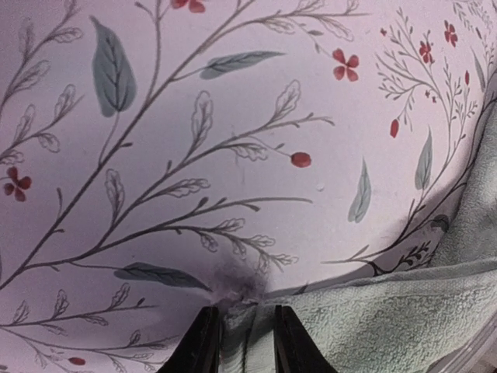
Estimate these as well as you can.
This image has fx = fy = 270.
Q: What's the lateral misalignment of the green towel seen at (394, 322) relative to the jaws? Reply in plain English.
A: From here, 2.6 inches to the right.
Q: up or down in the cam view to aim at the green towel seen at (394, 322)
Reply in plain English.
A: It has to go down to point at the green towel seen at (394, 322).
